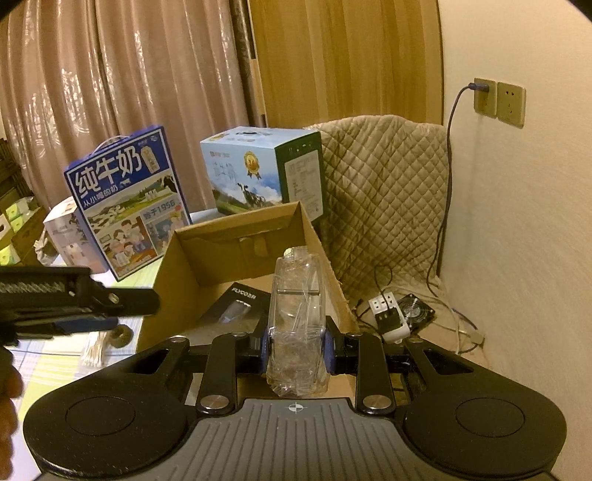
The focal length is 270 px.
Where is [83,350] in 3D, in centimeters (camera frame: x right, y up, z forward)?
(-40.8, -18.0, 39.7)

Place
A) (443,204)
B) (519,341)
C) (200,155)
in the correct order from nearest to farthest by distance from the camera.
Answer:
(519,341)
(443,204)
(200,155)

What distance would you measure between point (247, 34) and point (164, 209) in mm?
1135

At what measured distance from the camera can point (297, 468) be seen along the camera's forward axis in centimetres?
3.9

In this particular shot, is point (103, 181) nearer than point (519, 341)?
Yes

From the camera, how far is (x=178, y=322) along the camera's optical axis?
1.182 ft

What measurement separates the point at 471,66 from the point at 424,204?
0.426 metres

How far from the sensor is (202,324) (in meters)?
0.366

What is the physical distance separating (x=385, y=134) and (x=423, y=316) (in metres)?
0.516

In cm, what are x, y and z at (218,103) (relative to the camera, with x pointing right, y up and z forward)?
(-41.3, 82.4, 129.4)

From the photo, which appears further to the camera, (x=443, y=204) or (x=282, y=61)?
(x=443, y=204)

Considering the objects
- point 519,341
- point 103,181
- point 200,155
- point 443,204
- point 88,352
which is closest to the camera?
point 88,352

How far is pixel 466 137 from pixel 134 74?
5.310ft

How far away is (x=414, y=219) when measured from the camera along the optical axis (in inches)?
29.93

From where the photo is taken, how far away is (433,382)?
6.1cm

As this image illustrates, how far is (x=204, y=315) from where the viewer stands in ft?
1.251

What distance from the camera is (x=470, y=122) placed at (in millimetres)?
550

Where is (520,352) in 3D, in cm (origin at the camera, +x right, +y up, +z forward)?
(55.9, -23.8, 48.4)

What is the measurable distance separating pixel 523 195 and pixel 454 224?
30.9 cm

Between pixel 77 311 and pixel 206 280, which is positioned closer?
pixel 77 311

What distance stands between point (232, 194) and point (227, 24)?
3.600 ft

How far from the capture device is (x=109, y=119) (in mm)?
1173

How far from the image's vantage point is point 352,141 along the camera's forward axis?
0.646m
